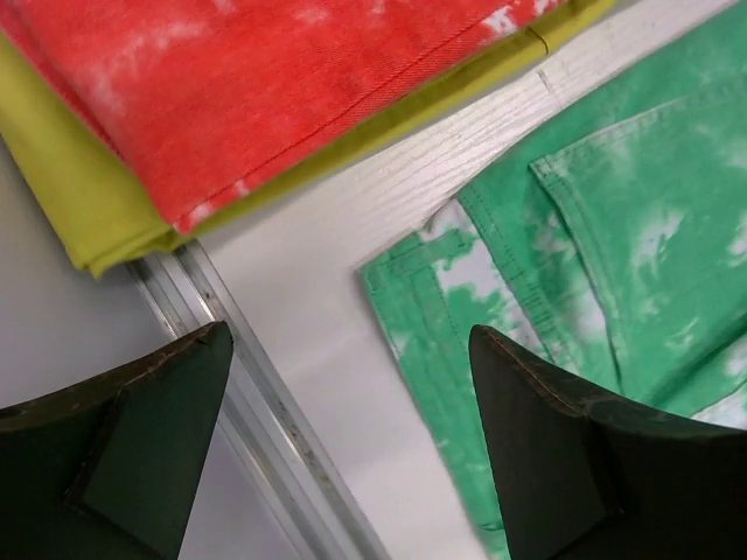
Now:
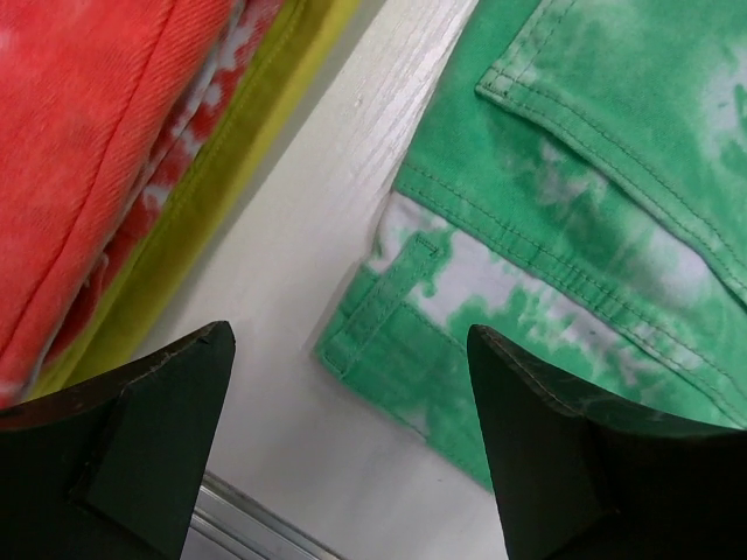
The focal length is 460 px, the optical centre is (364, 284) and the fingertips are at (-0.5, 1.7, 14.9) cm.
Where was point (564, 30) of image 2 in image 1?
[591, 158]
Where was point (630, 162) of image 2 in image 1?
[592, 247]
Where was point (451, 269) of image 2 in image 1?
[466, 260]
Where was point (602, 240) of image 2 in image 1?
[557, 284]
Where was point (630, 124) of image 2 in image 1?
[602, 225]
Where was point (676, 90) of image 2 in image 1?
[632, 219]
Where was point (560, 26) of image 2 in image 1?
[591, 154]
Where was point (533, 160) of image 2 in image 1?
[541, 220]
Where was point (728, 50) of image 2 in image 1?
[666, 213]
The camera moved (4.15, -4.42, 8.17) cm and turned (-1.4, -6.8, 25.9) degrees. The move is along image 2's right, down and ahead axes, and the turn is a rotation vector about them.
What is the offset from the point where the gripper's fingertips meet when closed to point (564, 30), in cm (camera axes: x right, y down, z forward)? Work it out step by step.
Match in image 1: (591, 158)
Lens distortion: small
With the camera's turn undone = (591, 158) rotated by (1.4, 6.8, -25.9) degrees = (576, 33)
Parallax in x = 576 - 564 = 12 px
Pixels from centre = 576 - 364 = 212 px
Depth = (focal length · move right - pixels from centre · move ahead) / parallax = (460 · 4.15 - 212 · 8.17) / 12 = (1909 - 1732.04) / 12 = 176.96 / 12 = 14.7 cm
Right of the camera = (x - centre x) · depth / focal length = (564 - 364) · 14.7 / 460 = 6.4 cm
Down from the camera = (y - centre y) · depth / focal length = (30 - 284) · 14.7 / 460 = -8.1 cm
From the fingertips = (right, down, depth) - fingertips = (6.4, -8.1, 14.7) - (-0.5, 1.7, 14.9) = (6.9, -9.8, -0.2) cm
Between the fingers? no
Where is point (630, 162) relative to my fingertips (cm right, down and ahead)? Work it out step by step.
Match in image 1: (592, 247)
Lens distortion: small
With the camera's turn undone = (592, 247) rotated by (1.4, 6.8, -25.9) degrees = (618, 118)
Parallax in y = 118 - 162 = -44 px
Pixels from centre = 118 - 284 = -166 px
Depth = (focal length · move down - pixels from centre · move ahead) / parallax = (460 · (-4.42) - (-166) · 8.17) / (-44) = (-2033.2 - (-1356.22)) / (-44) = -676.98 / (-44) = 15.4 cm
Right of the camera = (x - centre x) · depth / focal length = (630 - 364) · 15.4 / 460 = 8.9 cm
Down from the camera = (y - centre y) · depth / focal length = (162 - 284) · 15.4 / 460 = -4.1 cm
From the fingertips = (right, down, depth) - fingertips = (8.9, -4.1, 15.4) - (-0.5, 1.7, 14.9) = (9.4, -5.8, 0.5) cm
Between the fingers? no
